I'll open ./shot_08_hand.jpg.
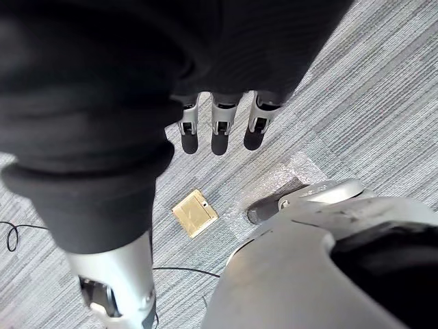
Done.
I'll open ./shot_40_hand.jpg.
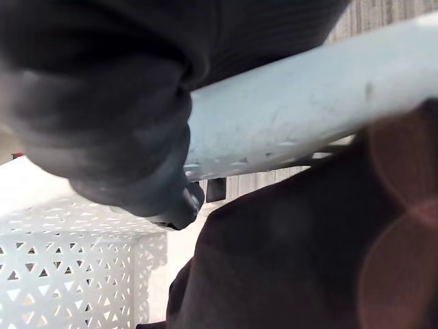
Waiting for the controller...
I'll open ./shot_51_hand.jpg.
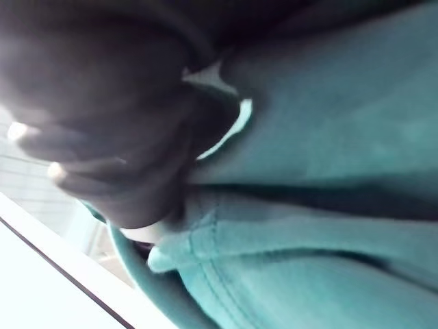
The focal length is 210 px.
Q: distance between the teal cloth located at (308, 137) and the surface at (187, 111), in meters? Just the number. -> 0.036
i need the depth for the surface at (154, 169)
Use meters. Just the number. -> 0.069
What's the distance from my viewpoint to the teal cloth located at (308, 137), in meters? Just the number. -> 0.059
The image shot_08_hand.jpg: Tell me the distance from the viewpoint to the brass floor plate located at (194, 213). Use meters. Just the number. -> 0.620
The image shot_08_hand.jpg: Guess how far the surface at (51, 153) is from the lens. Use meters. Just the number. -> 0.044
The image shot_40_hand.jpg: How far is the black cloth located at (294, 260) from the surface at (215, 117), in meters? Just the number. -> 0.068
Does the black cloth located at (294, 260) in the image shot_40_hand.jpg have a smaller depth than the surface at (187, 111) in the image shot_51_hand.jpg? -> no
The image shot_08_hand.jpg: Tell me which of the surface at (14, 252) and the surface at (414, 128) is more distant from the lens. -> surface at (14, 252)
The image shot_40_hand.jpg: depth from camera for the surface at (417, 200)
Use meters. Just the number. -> 0.072
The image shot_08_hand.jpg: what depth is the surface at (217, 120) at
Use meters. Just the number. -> 0.160
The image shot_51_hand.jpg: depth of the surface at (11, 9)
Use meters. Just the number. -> 0.038
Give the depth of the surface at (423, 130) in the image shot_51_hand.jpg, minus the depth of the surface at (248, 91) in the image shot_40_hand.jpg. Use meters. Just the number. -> -0.030
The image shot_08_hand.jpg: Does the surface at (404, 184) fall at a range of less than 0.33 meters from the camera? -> no
